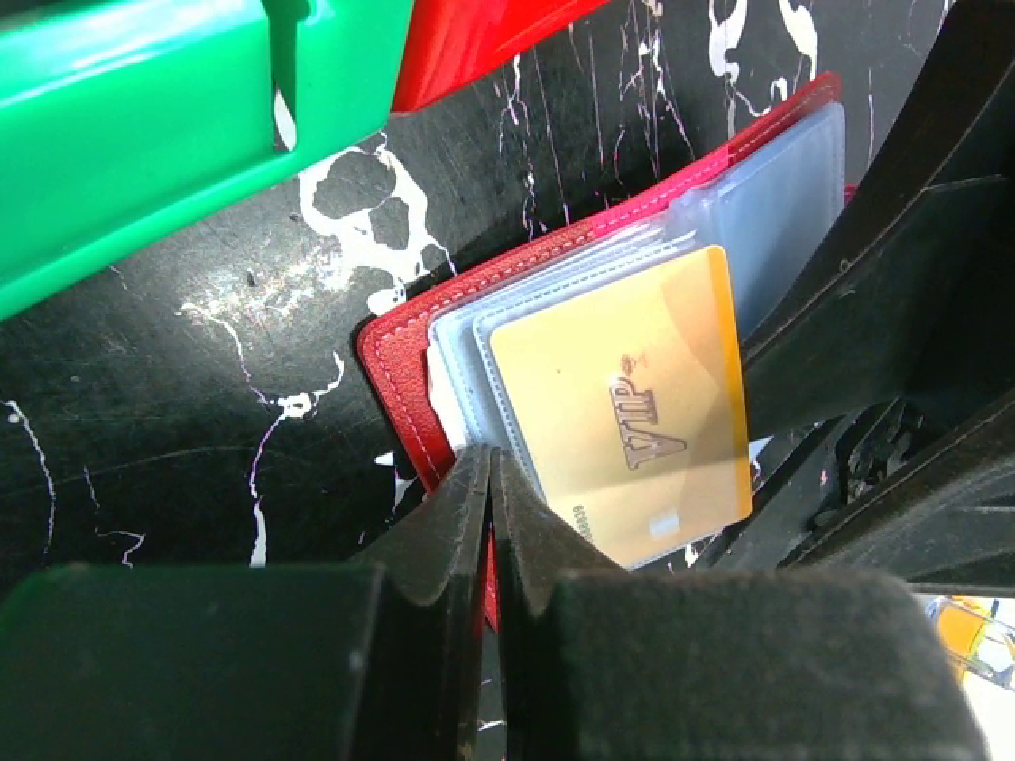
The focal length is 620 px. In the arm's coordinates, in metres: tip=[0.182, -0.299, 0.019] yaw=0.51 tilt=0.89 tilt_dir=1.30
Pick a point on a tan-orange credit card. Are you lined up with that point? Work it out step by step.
Tan-orange credit card: pixel (622, 376)
Where the gripper would land if lowered straight down: (474, 455)
Error right in the picture ≈ 0.022 m
Error up in the picture ≈ 0.022 m
Picture right, in the arm's axes = (cos(yaw), sin(yaw)) = (cos(0.51), sin(0.51)) = (0.873, 0.488)
Picture up, in the arm's axes = (-sin(yaw), cos(yaw)) = (-0.488, 0.873)
Move = error right × picture right + error up × picture up = 0.022 × (0.873, 0.488) + 0.022 × (-0.488, 0.873) = (0.008, 0.030) m
New position = tip + move = (0.182, -0.299) + (0.008, 0.030) = (0.190, -0.269) m
Length of the move = √(0.008² + 0.030²) = 0.031 m
Lined up (within 0.02 m)? 0.031 ≥ 0.02, so no
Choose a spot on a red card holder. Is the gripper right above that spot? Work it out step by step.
Red card holder: pixel (392, 341)
Where the gripper would land if lowered straight down: (474, 455)
Error right in the picture ≈ -0.024 m
Error up in the picture ≈ 0.032 m
Picture right, in the arm's axes = (cos(yaw), sin(yaw)) = (cos(0.51), sin(0.51)) = (0.873, 0.488)
Picture up, in the arm's axes = (-sin(yaw), cos(yaw)) = (-0.488, 0.873)
Move = error right × picture right + error up × picture up = -0.024 × (0.873, 0.488) + 0.032 × (-0.488, 0.873) = (-0.037, 0.016) m
New position = tip + move = (0.182, -0.299) + (-0.037, 0.016) = (0.145, -0.283) m
Length of the move = √((-0.037)² + 0.016²) = 0.040 m
Lined up (within 0.02 m)? 0.040 ≥ 0.02, so no
